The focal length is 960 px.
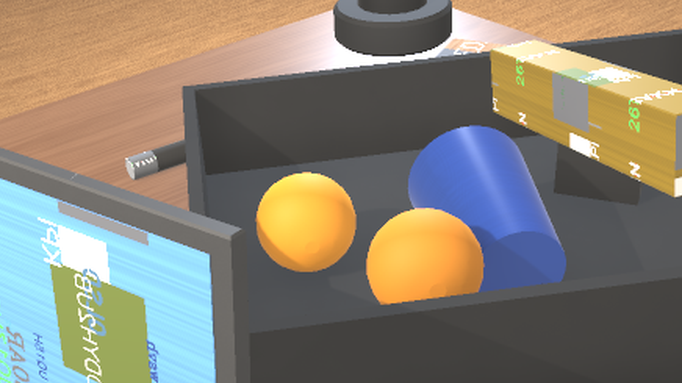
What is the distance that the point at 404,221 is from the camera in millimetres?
508

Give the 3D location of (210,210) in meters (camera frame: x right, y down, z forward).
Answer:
(-0.095, 0.014, 0.691)

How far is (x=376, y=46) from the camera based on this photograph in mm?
922

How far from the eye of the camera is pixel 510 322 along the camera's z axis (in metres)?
0.48

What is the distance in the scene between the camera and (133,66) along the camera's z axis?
2569 mm

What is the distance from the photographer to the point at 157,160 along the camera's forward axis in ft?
2.43

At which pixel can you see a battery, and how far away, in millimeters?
[157, 160], 740 millimeters

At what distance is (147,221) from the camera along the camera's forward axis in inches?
12.65

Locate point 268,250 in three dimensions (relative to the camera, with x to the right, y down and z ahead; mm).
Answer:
(-46, 37, 600)

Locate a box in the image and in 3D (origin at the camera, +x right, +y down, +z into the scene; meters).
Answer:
[617,116], at (0.156, -0.042, 0.554)

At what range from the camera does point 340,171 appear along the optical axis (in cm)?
73.2

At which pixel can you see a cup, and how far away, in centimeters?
(490, 205), 55.2 centimeters

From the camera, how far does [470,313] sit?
0.47 metres
